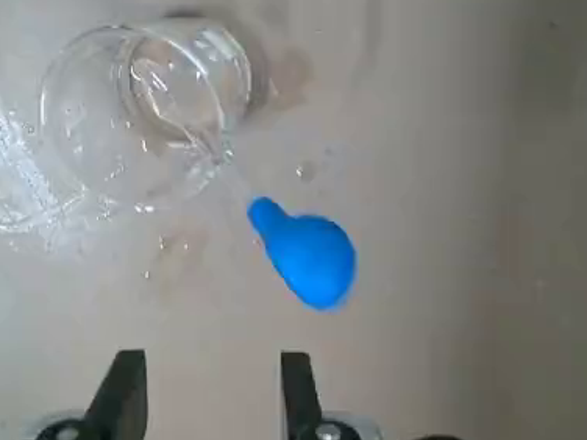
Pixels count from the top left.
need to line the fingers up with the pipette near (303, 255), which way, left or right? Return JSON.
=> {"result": "right"}
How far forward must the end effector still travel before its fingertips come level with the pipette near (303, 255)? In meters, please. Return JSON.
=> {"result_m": 0.057}
